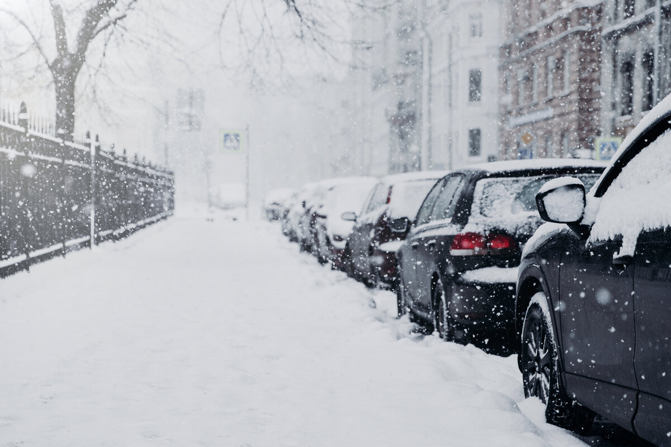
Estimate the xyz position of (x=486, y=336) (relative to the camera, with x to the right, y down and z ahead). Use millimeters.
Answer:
(1283, 959, 6871)

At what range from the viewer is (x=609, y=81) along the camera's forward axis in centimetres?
3011

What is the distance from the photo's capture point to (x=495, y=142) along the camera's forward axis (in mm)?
45719

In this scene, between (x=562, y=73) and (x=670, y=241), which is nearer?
(x=670, y=241)

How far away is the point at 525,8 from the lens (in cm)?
3672

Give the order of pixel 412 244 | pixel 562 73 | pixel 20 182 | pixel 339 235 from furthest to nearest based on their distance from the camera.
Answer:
pixel 562 73 → pixel 339 235 → pixel 20 182 → pixel 412 244

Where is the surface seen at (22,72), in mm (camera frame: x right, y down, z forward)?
(-7329, -3530, 18906)

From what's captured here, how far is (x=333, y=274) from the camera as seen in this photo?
13539mm

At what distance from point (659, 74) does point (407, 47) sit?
129 feet

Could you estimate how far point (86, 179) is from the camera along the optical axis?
1565cm

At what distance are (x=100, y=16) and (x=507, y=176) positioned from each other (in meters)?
13.6

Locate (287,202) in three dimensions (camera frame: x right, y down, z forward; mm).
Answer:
(-1567, -679, 26141)

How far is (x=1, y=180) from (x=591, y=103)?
992 inches

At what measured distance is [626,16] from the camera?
2916cm

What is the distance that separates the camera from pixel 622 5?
29.2m

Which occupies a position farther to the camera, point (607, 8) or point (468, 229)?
point (607, 8)

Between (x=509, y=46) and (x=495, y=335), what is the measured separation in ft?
111

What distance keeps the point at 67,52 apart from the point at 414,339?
13.6 meters

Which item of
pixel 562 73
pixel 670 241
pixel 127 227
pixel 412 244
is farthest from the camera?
pixel 562 73

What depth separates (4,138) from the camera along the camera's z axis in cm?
1015

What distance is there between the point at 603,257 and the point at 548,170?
309 cm

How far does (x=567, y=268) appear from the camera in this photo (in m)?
4.03

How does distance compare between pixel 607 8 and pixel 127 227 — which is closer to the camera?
pixel 127 227
